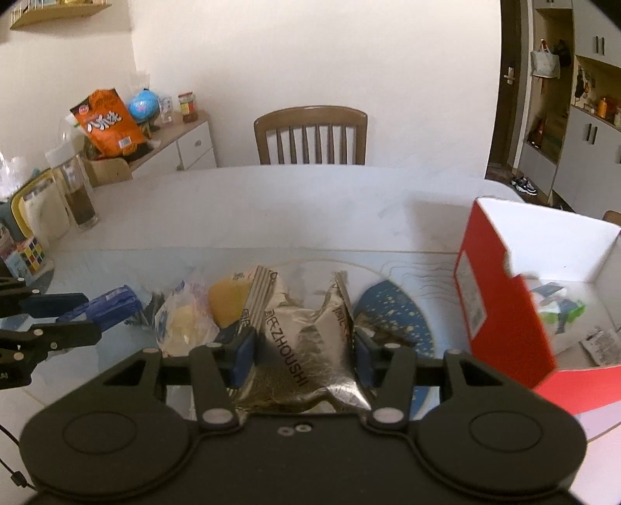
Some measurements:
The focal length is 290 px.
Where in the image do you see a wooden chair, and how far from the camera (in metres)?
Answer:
<310, 118>, 1.053 metres
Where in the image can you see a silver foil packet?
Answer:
<306, 349>
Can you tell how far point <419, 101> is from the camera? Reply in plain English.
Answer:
Looks like 1.002 metres.
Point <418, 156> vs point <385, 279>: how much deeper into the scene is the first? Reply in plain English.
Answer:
My estimate is 0.824 metres.
